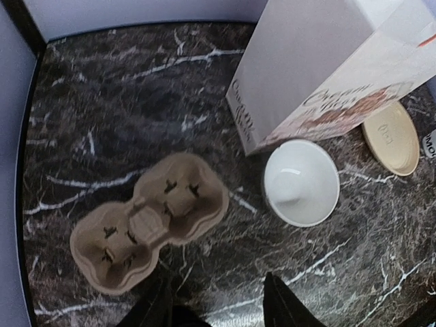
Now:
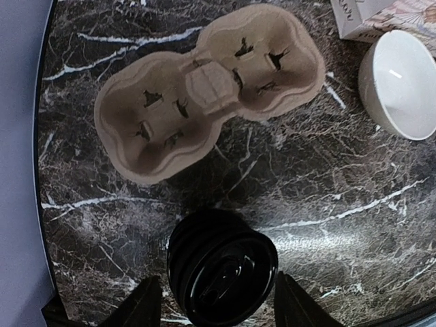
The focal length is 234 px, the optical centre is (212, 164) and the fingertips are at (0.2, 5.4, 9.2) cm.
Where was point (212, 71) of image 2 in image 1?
[146, 214]
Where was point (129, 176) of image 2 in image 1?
[101, 290]
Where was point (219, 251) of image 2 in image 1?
out of view
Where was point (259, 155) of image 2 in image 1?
[194, 262]
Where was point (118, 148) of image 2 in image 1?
[91, 271]
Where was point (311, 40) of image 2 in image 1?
[215, 174]
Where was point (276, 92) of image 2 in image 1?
[194, 220]
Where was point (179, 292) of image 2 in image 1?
out of view
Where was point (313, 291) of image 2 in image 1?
out of view
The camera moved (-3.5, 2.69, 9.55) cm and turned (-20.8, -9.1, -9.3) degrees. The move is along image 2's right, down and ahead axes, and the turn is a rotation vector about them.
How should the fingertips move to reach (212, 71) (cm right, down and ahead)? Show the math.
Same point in image 1: (146, 214)
Lens distortion: too large to triangulate
Depth ≈ 18.5 cm
Right of the camera ≈ 0.1 cm
Down from the camera ≈ -7.8 cm
Offset = (right, down, depth) - fingertips = (0.1, -7.8, 18.5) - (0.2, 5.4, 9.2) = (-0.1, -13.2, 9.3) cm
If I closed now, would that point be between the fingertips? no
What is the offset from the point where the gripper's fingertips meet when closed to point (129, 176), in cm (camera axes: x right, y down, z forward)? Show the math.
Same point in image 1: (101, 290)
Lens distortion: too large to triangulate
Depth ≈ 19.6 cm
Right of the camera ≈ -7.3 cm
Down from the camera ≈ 1.1 cm
Offset = (right, down, depth) - fingertips = (-7.3, 1.1, 19.6) - (0.2, 5.4, 9.2) = (-7.5, -4.3, 10.4) cm
If I closed now, would that point be between the fingertips? no
